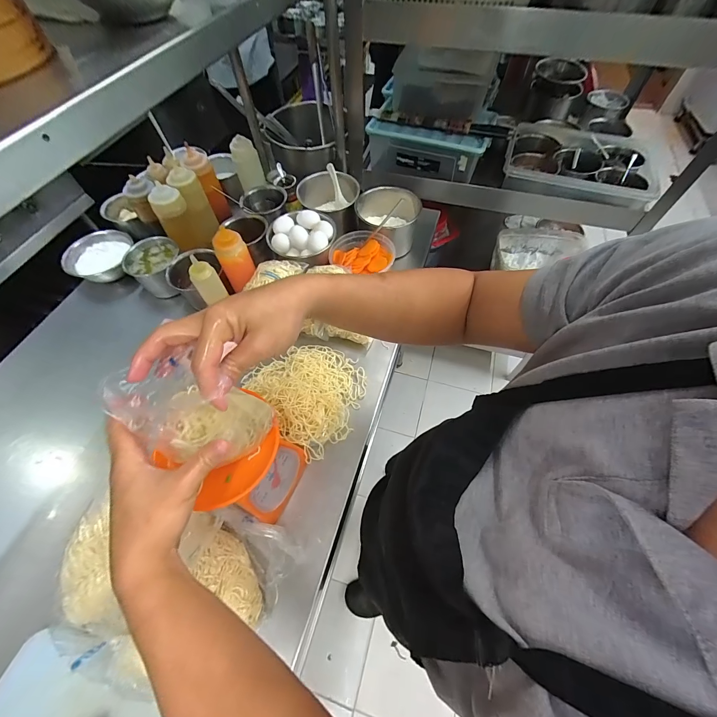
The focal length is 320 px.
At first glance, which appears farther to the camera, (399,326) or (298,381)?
(298,381)

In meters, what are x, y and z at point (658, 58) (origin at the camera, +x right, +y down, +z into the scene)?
(0.542, -0.542, 0.578)

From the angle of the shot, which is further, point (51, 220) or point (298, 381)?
point (51, 220)

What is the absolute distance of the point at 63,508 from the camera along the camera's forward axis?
0.544 m

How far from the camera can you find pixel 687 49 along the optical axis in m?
0.566

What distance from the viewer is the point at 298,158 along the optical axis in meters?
0.918

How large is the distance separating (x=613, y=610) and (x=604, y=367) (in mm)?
138

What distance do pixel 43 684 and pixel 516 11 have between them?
1.285 meters

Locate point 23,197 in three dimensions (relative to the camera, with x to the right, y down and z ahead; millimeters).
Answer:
(-1264, -608, 1207)

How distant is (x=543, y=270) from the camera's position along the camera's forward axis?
31.7 cm

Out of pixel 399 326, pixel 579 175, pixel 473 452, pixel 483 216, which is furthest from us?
pixel 483 216

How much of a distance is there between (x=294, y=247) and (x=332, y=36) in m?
0.407

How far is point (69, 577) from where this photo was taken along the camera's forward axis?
1.356 ft

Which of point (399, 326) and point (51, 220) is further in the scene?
point (51, 220)

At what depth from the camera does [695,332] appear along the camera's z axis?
0.178m

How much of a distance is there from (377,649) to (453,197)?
1.465 meters

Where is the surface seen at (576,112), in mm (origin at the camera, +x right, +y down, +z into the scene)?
(751, -847, 1102)

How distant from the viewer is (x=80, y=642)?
39.2 cm

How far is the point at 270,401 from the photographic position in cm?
56.1

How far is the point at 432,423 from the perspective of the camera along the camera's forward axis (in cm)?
151.9

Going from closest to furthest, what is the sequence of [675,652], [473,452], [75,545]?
1. [675,652]
2. [473,452]
3. [75,545]

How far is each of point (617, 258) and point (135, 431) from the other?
0.440 m

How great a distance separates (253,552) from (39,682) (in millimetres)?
281
